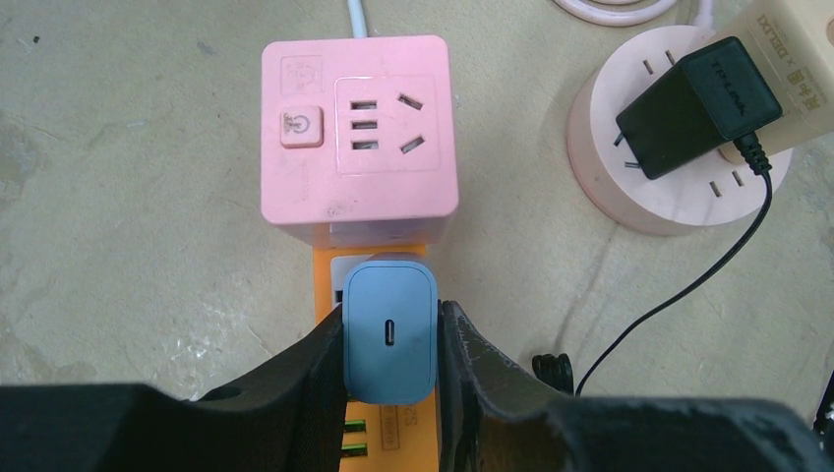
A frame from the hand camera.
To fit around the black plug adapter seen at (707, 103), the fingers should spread 3.4 centimetres.
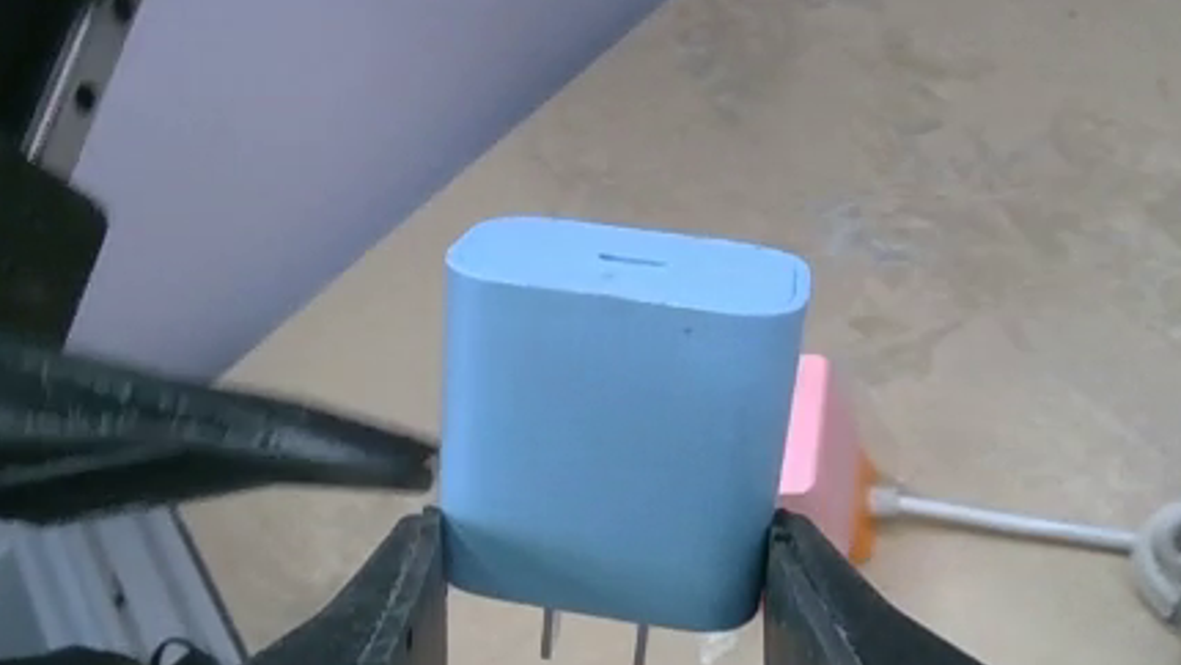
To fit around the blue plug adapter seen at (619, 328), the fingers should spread 3.9 centimetres.
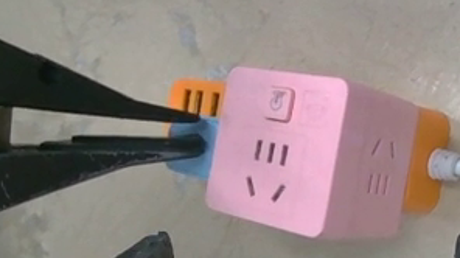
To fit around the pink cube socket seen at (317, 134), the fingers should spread 7.9 centimetres.
